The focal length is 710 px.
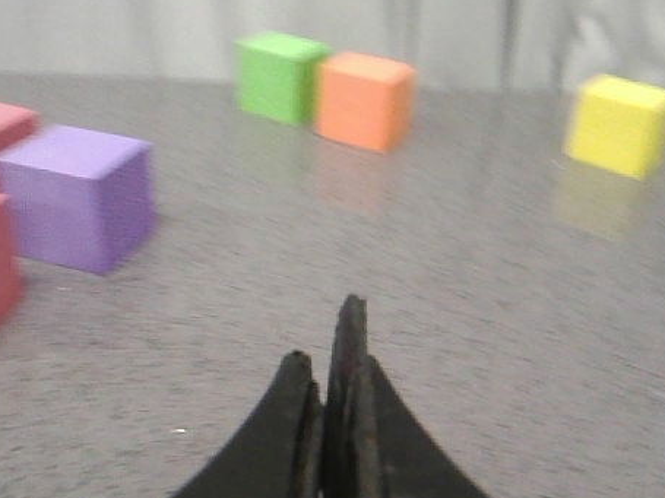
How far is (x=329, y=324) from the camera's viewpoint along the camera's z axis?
1.268 feet

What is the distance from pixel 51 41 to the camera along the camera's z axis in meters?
0.700

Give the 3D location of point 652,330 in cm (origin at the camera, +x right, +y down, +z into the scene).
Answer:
(17.9, 4.6, 40.3)

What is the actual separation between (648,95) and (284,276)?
364mm

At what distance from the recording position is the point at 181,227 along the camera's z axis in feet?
1.536

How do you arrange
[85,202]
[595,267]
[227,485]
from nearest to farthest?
[227,485] → [85,202] → [595,267]

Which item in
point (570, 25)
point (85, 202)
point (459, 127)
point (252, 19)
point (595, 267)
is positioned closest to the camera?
point (85, 202)

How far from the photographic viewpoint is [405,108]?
62.5 centimetres

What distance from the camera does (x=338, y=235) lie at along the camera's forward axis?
1.550 feet

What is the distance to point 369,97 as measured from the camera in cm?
58.4

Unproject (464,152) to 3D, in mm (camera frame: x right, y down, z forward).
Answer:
(114, -84, 620)

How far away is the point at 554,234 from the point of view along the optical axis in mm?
497

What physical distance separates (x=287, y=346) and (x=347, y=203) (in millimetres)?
175

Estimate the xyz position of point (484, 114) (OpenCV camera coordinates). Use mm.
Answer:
(150, -133, 706)

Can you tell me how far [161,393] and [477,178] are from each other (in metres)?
0.334

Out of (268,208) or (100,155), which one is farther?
(268,208)

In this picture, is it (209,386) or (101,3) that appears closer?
(209,386)

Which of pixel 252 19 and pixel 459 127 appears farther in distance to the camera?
pixel 252 19

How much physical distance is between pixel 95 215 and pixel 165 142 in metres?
0.210

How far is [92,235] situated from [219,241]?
83mm

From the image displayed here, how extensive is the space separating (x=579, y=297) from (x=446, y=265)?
0.266 ft

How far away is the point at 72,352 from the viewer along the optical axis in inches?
13.82

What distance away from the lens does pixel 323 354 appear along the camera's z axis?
364 mm
